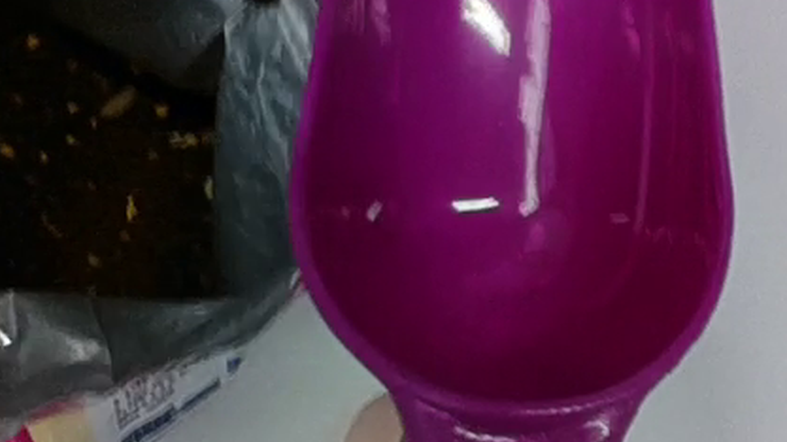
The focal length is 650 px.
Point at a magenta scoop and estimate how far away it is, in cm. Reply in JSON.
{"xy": [508, 169], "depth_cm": 11.8}
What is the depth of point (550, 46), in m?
0.12
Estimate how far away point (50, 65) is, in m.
0.29
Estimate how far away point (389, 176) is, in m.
0.11
